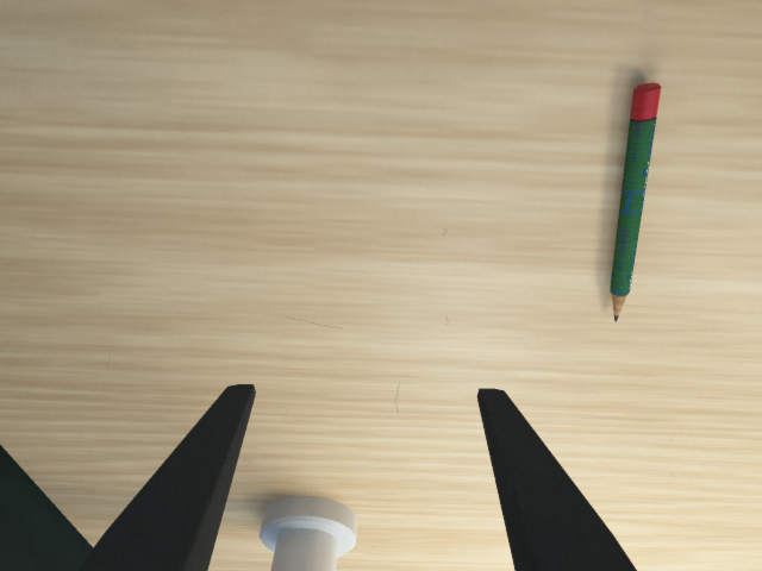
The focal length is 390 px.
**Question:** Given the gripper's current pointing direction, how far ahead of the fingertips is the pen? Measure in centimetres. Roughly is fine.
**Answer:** About 8 cm.

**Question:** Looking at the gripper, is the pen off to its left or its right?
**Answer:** Right.

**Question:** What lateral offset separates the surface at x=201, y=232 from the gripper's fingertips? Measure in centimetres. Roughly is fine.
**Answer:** Left by 9 cm.

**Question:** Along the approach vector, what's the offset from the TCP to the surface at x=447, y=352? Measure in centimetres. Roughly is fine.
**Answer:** About 9 cm.

